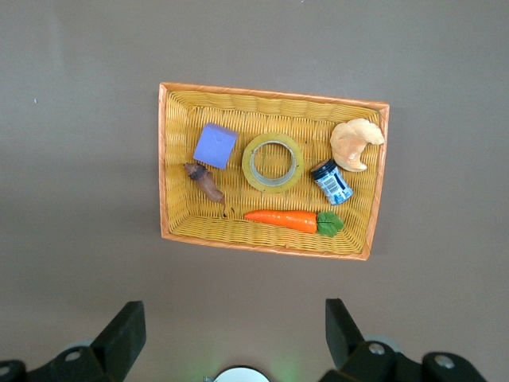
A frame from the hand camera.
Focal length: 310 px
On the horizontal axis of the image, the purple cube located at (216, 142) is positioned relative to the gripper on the left.
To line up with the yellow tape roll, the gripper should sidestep right.
